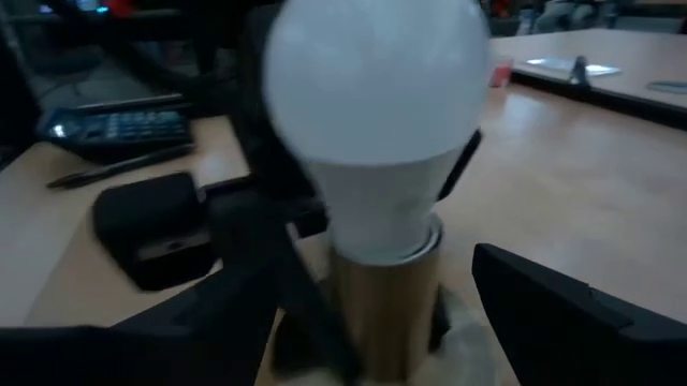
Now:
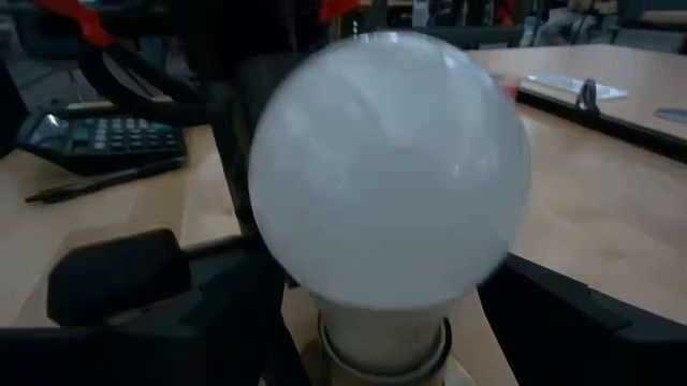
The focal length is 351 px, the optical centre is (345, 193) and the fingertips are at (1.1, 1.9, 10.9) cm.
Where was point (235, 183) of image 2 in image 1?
[247, 130]
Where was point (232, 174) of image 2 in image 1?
[243, 122]
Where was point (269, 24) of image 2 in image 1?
out of view
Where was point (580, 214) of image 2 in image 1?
[574, 175]
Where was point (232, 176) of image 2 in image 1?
[243, 125]
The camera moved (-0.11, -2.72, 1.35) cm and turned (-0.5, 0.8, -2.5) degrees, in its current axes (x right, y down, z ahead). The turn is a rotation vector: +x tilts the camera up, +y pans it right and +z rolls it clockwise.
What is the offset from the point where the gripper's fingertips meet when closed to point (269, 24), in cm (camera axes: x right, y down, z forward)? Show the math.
In image 1: out of view, so can't triangulate
Estimated depth: about 15.4 cm
Right of the camera = (x - centre x) * depth / focal length = (269 - 345) * 15.4 / 351 = -3.3 cm
Down from the camera = (y - centre y) * depth / focal length = (24 - 193) * 15.4 / 351 = -7.4 cm
Offset = (right, down, depth) - fingertips = (-3.3, -7.4, 15.4) - (1.1, 1.9, 10.9) = (-4.4, -9.3, 4.5) cm
Between the fingers? no
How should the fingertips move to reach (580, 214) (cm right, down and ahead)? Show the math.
In image 1: (574, 175)
Lens distortion: small
Corrected for the turn = (574, 175) rotated by (0.5, -0.8, 2.5) degrees = (568, 182)
Disparity in y = 182 - 214 = -32 px
Pixels from centre = 182 - 193 = -11 px
Depth = (focal length * move down - pixels from centre * move ahead) / disparity = (351 * (-2.72) - (-11) * 1.35) / (-32) = (-954.72 - (-14.85)) / (-32) = -939.87 / (-32) = 29.4 cm
Right of the camera: about 19.9 cm
Down from the camera: about 1.8 cm
Offset = (right, down, depth) - fingertips = (19.9, 1.8, 29.4) - (1.1, 1.9, 10.9) = (18.8, -0.1, 18.5) cm
Between the fingers? no
